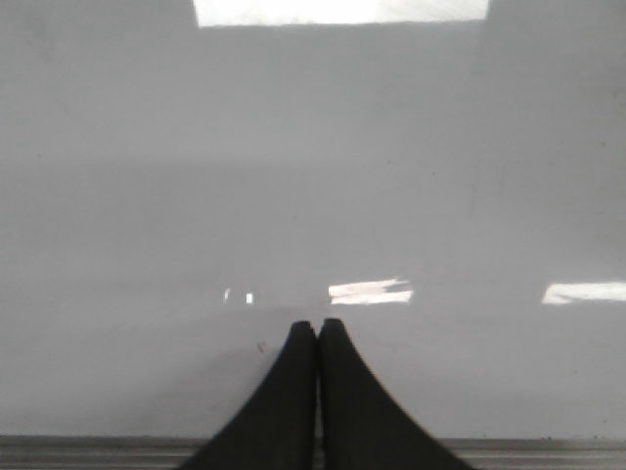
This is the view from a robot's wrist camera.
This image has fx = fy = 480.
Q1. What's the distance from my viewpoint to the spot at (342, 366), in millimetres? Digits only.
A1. 89

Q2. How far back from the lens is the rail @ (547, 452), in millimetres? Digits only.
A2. 149

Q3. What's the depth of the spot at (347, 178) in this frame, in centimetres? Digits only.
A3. 15.3

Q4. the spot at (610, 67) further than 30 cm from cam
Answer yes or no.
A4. No

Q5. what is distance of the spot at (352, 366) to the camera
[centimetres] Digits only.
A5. 8.9

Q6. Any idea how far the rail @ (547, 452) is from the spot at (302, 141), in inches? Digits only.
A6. 4.8

